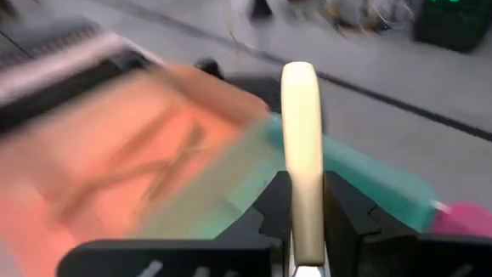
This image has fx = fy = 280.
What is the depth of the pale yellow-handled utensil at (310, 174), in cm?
10.2
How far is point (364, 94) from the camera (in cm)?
182.0
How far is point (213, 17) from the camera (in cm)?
282.4
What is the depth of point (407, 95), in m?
1.788
